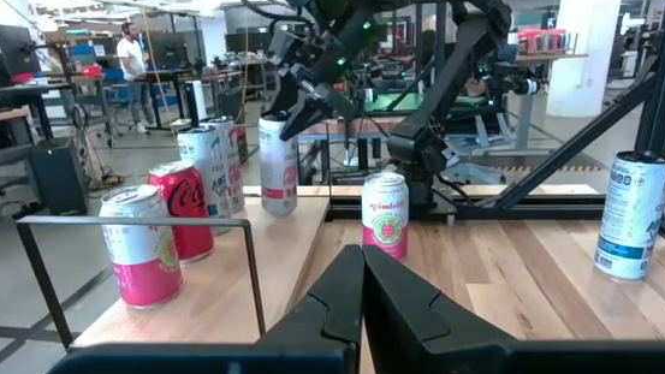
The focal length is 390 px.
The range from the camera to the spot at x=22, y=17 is 408.1 centimetres.
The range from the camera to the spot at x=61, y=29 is 428.6 centimetres.
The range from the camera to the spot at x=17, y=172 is 376.2 centimetres.
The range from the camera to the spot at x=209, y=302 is 42.1 centimetres.
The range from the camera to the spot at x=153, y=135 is 523.7 centimetres.
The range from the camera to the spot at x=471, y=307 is 46.2 centimetres.
